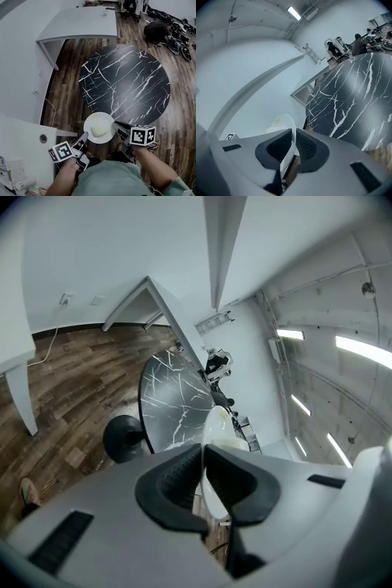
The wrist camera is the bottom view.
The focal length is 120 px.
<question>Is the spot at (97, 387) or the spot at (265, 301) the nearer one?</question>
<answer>The spot at (97, 387).</answer>
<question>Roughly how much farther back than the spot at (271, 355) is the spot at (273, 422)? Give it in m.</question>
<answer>About 1.41 metres.</answer>
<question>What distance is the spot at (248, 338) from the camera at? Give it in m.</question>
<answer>About 3.94 metres.</answer>
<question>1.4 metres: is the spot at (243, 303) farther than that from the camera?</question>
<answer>Yes.</answer>
